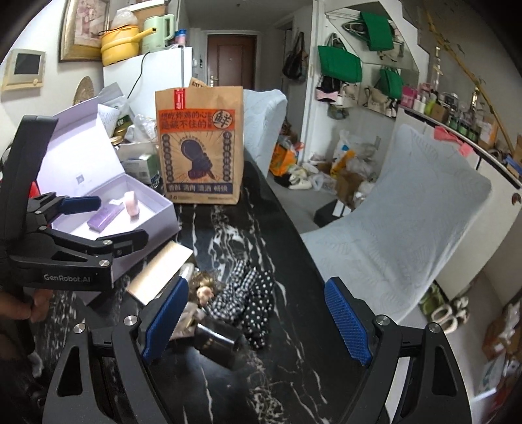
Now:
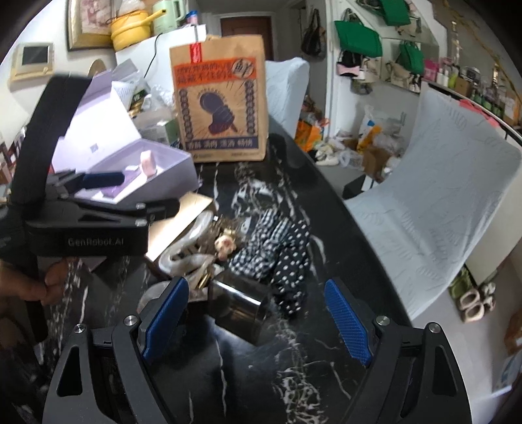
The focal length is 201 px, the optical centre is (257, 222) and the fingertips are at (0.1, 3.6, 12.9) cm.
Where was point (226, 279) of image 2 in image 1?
[207, 321]
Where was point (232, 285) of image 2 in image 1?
[212, 326]
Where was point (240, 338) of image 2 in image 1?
[220, 365]
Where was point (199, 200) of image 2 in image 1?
[181, 251]
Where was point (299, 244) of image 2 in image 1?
[264, 292]
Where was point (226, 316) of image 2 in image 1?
[208, 346]
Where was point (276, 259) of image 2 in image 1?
[245, 305]
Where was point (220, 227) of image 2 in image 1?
[200, 278]
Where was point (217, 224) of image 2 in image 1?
[198, 276]
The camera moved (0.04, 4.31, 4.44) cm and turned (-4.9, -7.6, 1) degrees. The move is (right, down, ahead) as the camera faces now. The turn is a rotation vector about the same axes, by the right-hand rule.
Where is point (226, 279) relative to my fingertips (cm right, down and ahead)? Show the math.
In image 1: (207, 321)
Lens distortion: too large to triangulate
Depth ≈ 14.7 cm
Right of the camera = (x - centre x) × depth / focal length = (226 - 257) × 14.7 / 201 = -2.3 cm
Down from the camera = (y - centre y) × depth / focal length = (279 - 222) × 14.7 / 201 = 4.2 cm
Offset = (right, down, depth) - fingertips = (-2.3, 4.2, 14.7) - (0.1, 3.6, 12.9) = (-2.4, 0.6, 1.8) cm
Would closing now pinch that exact spot? no
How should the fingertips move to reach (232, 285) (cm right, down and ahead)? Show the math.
In image 1: (212, 326)
Lens distortion: too large to triangulate
Depth ≈ 14.2 cm
Right of the camera ≈ -1.8 cm
Down from the camera ≈ 4.6 cm
Offset = (right, down, depth) - fingertips = (-1.8, 4.6, 14.2) - (0.1, 3.6, 12.9) = (-1.9, 1.0, 1.3) cm
Would closing now pinch that exact spot? maybe
